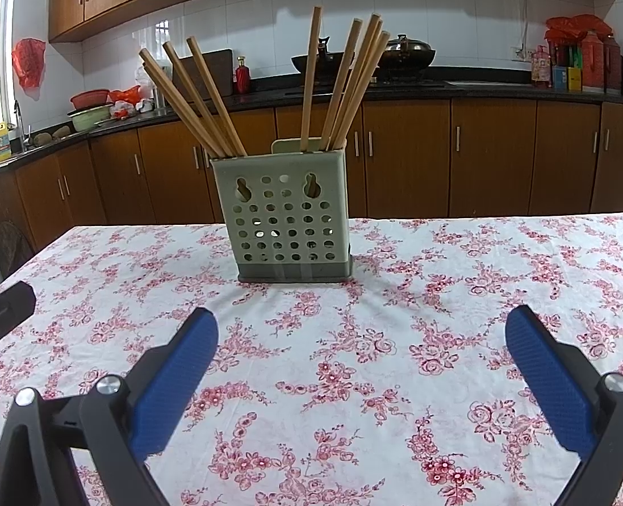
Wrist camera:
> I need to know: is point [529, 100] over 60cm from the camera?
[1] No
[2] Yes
2
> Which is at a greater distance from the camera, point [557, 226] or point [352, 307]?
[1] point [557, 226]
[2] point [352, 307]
1
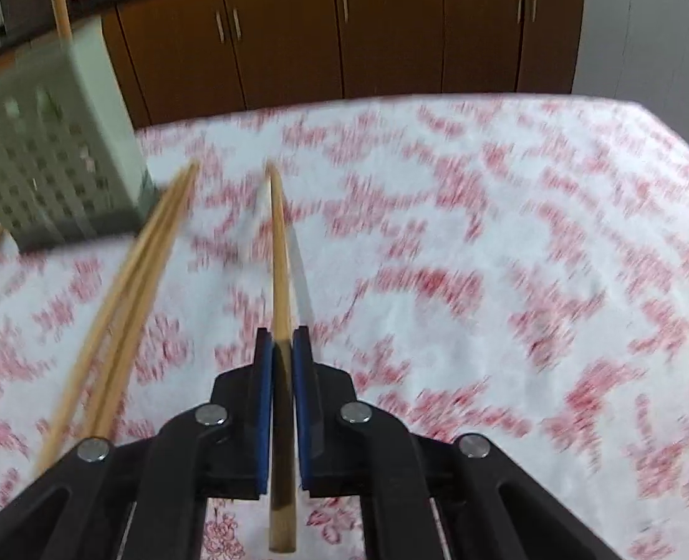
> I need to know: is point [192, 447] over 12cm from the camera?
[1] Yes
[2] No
2
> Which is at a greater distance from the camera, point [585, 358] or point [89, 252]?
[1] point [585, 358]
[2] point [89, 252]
2
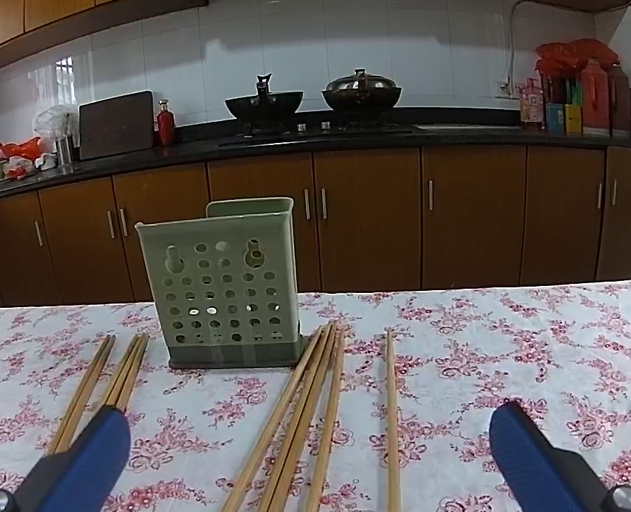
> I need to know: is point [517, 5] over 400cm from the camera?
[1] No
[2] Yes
1
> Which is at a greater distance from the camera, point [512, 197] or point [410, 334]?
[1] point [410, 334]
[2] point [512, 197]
2
